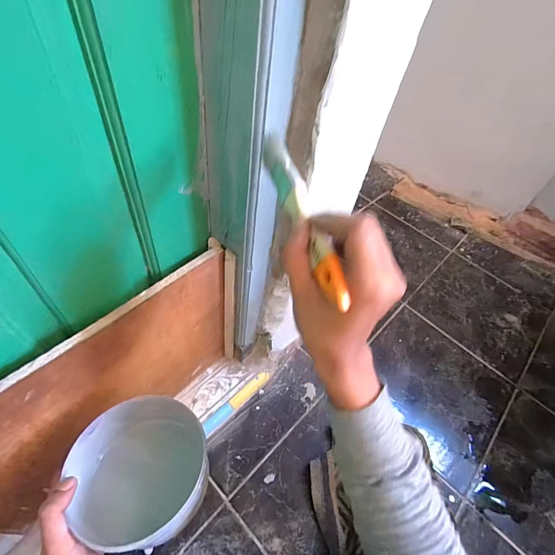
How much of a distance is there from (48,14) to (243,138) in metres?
0.160

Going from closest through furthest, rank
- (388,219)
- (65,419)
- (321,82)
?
(321,82) → (65,419) → (388,219)

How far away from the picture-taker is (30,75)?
220 millimetres

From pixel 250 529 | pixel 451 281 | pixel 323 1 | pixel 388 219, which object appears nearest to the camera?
pixel 323 1

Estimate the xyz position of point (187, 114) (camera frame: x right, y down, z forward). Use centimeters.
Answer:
(-8.9, -16.0, 31.8)

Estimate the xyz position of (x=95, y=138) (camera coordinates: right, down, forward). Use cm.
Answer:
(-15.9, -12.1, 28.1)

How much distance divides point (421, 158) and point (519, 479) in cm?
108.5

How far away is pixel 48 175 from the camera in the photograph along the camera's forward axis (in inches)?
10.57

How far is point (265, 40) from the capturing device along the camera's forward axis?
9.73 inches

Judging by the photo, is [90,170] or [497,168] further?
[497,168]

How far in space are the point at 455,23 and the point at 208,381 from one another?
125.0cm

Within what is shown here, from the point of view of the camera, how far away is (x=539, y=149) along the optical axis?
1.025 meters

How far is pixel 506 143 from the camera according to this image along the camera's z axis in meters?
1.083

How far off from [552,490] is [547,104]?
3.357 ft

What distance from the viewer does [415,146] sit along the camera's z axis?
1.270 m

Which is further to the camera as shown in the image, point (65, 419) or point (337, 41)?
point (65, 419)

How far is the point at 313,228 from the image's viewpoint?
0.234 metres

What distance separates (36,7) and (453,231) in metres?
1.148

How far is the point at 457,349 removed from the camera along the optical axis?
30.81 inches

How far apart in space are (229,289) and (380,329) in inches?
17.66

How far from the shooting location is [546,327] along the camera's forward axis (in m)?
0.859

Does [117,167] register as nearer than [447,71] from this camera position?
Yes

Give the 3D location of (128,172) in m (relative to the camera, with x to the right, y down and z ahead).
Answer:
(-0.146, -0.102, 0.314)
